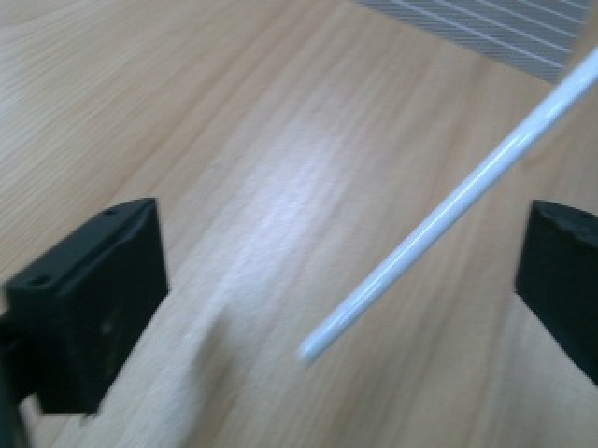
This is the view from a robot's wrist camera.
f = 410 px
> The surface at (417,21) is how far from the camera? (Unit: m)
0.195 m
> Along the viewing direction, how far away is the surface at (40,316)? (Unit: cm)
6.3 cm
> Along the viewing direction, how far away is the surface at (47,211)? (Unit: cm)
14.8 cm
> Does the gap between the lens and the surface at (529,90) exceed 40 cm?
no
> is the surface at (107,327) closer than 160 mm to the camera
yes
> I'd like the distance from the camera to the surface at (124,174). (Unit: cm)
15.6 cm
